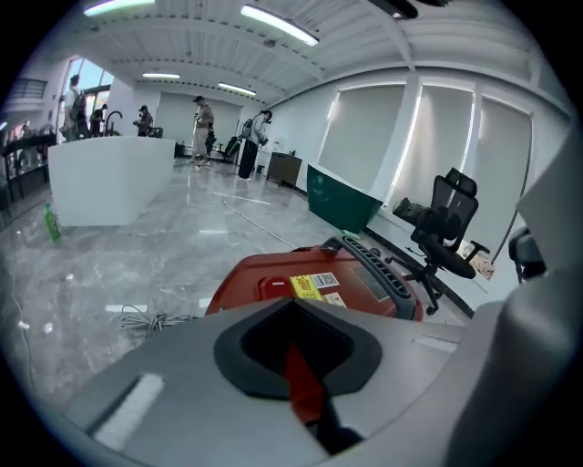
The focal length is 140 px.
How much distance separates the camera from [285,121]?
11.661ft

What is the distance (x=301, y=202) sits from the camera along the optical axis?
2.301 metres

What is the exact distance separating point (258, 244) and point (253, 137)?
247.0 centimetres

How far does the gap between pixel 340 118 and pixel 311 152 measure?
1.009 metres

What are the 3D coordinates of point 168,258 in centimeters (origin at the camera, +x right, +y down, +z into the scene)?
(-61.7, 13.9, 54.4)

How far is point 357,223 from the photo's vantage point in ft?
5.139

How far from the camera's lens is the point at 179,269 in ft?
1.713

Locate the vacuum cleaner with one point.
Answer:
(319, 278)

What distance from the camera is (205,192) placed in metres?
1.470

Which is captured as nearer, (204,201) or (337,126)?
(204,201)

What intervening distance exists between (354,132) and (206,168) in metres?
3.496

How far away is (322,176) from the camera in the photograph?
168.3cm

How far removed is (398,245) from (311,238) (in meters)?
1.268

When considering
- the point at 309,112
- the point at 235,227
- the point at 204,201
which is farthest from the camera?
the point at 309,112

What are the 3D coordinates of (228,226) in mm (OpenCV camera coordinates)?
(-475, -32, 979)

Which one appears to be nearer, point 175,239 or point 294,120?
point 175,239

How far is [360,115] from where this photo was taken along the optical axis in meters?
1.931

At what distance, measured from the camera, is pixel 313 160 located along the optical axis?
294.2 cm

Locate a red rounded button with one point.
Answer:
[274, 287]
